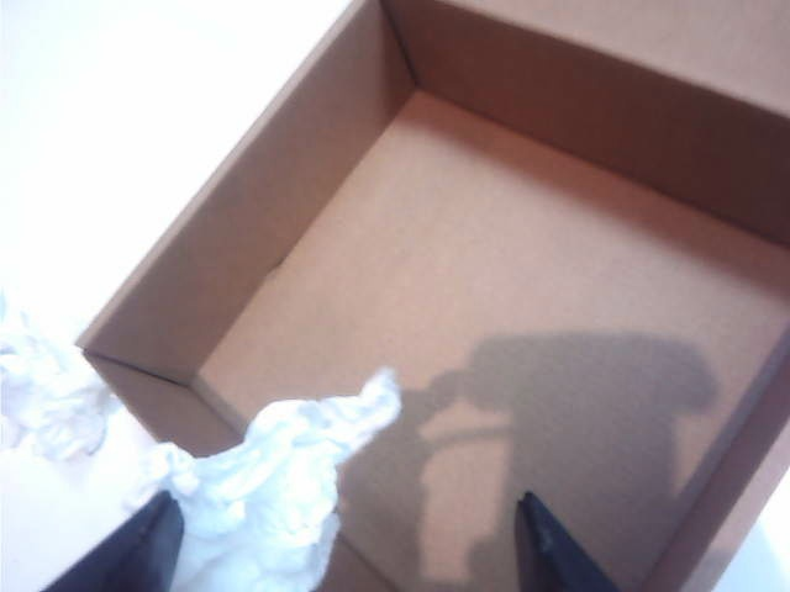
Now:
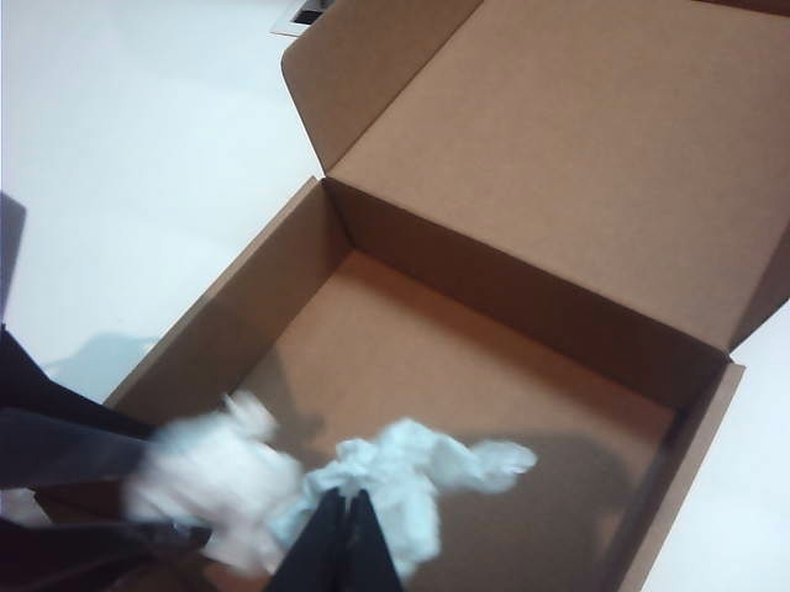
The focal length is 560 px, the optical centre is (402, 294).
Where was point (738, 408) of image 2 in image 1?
out of view
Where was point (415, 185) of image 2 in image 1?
out of view
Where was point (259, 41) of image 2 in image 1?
out of view
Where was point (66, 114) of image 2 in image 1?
out of view
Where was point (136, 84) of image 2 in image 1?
out of view
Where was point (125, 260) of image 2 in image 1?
[167, 120]
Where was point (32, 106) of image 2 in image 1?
out of view
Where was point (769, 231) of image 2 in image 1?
out of view
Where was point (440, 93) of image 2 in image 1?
out of view
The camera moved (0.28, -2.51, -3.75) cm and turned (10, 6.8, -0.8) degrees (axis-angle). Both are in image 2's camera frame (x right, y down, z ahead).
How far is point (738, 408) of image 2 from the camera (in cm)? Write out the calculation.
Same point in image 1: out of view, so can't triangulate
Depth ≈ 24.2 cm
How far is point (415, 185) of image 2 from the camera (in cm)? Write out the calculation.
Same point in image 1: out of view, so can't triangulate
Depth ≈ 26.3 cm
